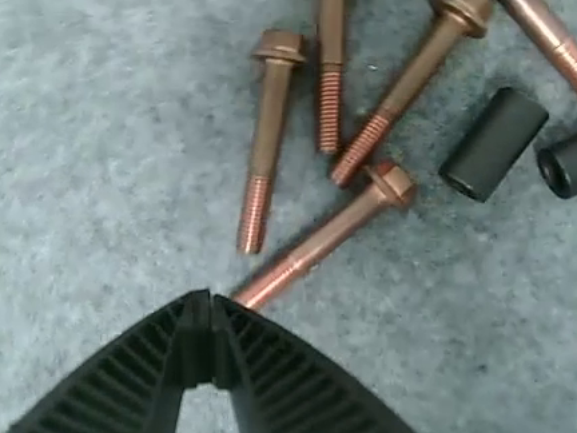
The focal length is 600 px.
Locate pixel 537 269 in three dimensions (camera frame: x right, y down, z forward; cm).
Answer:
(8.4, 1.8, 21.1)

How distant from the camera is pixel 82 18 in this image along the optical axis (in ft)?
0.690

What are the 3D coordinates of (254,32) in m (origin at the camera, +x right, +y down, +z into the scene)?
(-0.012, -0.064, 0.209)

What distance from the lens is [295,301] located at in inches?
8.39

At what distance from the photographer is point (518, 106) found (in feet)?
0.633

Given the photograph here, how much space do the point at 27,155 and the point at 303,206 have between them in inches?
3.99

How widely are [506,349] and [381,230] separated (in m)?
0.058

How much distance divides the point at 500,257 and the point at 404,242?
0.032m

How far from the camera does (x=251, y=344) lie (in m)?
0.116

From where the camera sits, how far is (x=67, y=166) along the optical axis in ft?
0.696

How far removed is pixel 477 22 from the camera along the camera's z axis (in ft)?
0.628

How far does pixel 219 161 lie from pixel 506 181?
9.8 cm

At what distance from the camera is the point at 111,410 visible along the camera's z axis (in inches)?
3.65

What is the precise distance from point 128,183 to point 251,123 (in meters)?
0.049

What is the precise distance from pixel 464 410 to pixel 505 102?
105mm

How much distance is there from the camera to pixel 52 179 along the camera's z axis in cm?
21.2

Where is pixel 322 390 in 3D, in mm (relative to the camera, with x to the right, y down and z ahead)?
(5, 28, 98)

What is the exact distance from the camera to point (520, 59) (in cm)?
20.7
